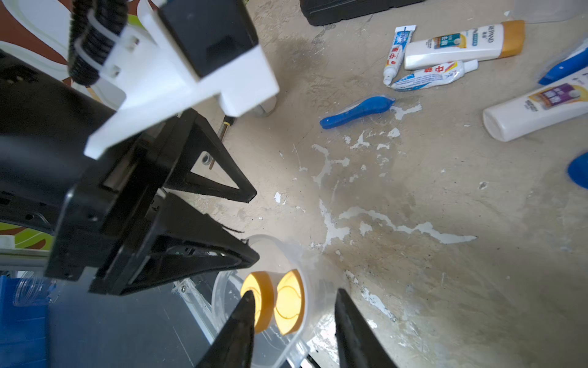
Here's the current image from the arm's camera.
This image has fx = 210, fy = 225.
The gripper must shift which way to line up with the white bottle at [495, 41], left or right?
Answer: right
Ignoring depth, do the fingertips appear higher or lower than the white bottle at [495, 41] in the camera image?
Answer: Lower
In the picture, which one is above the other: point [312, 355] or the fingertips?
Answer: The fingertips
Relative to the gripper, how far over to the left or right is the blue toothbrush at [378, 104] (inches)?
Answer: right by 4.7
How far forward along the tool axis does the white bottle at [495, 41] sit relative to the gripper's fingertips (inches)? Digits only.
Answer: 8.8
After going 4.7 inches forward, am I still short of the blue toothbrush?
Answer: Yes
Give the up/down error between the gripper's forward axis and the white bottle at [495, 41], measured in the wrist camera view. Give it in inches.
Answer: up by 4.7
